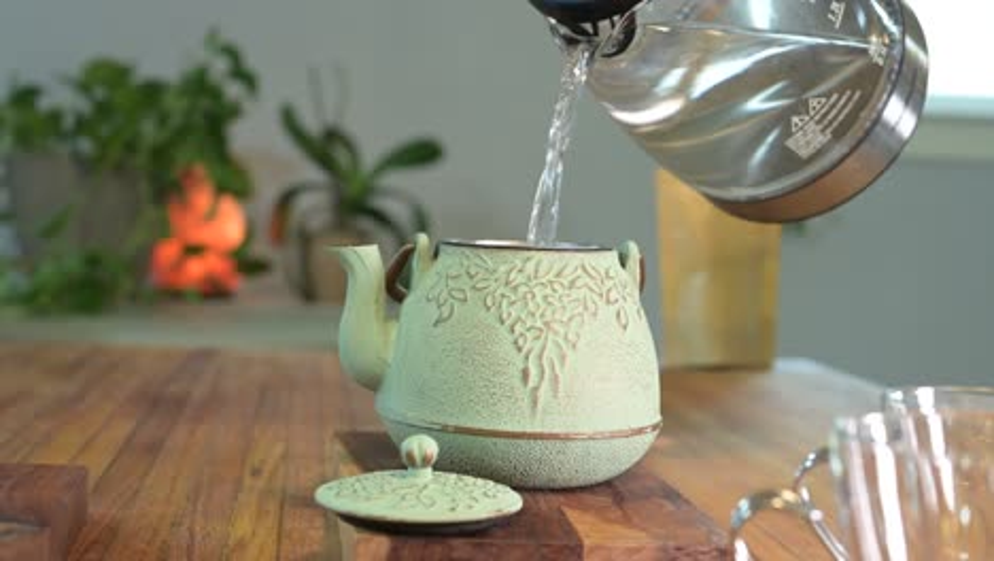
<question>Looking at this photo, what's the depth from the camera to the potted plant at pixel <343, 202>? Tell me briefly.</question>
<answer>Its depth is about 382 cm.</answer>
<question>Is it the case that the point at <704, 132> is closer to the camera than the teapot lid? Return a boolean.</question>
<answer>false</answer>
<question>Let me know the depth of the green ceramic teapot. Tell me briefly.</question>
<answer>It's 148 cm away.</answer>
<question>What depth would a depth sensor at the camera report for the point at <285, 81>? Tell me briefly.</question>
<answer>It's 405 cm away.</answer>
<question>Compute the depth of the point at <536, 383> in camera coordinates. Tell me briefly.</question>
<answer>It's roughly 148 cm from the lens.</answer>
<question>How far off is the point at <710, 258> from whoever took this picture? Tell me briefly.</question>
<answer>The depth is 266 cm.</answer>
